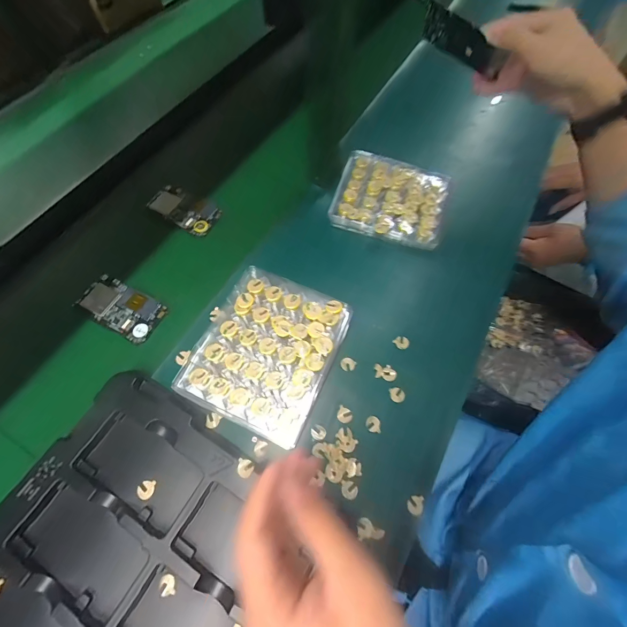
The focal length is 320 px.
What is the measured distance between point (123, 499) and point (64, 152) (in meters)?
0.888

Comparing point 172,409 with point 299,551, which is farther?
point 172,409

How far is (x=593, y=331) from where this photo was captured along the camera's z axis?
2.117 feet

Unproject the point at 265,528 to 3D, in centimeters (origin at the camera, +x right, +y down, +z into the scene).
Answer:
(-3.0, 13.3, 19.8)

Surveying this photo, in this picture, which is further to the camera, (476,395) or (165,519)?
(476,395)

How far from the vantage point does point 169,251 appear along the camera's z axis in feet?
1.722

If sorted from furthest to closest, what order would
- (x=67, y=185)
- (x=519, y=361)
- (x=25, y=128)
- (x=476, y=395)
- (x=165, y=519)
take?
(x=67, y=185) > (x=25, y=128) > (x=519, y=361) > (x=476, y=395) > (x=165, y=519)

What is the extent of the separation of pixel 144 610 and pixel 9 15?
993 mm

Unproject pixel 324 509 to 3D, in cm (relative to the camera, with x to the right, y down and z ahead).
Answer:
(0.7, 13.2, 21.6)

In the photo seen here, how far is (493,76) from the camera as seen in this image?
441 millimetres

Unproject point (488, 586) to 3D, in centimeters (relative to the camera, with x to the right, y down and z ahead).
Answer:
(15.3, 23.8, 27.9)

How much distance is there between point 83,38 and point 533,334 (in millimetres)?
1149

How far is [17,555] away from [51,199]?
86.1 cm

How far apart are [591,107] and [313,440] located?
537 millimetres

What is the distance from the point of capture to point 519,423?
0.511m

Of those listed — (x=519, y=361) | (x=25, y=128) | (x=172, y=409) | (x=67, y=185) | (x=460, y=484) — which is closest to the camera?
(x=172, y=409)

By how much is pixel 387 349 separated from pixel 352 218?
0.767 feet

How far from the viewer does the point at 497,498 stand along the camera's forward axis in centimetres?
33.7

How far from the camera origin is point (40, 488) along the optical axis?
1.119 ft

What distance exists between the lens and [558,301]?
654 mm

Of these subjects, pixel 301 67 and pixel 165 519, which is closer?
pixel 165 519

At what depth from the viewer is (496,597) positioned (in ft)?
0.852

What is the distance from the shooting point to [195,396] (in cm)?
34.7
